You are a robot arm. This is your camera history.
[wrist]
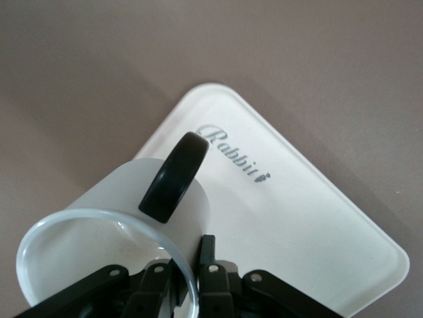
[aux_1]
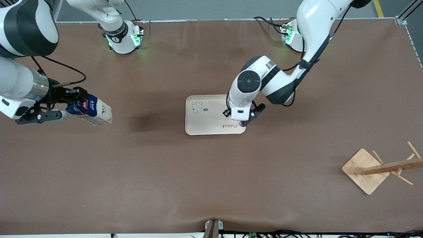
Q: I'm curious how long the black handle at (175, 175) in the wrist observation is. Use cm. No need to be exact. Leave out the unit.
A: 4
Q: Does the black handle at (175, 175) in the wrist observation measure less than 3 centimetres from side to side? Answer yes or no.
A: yes
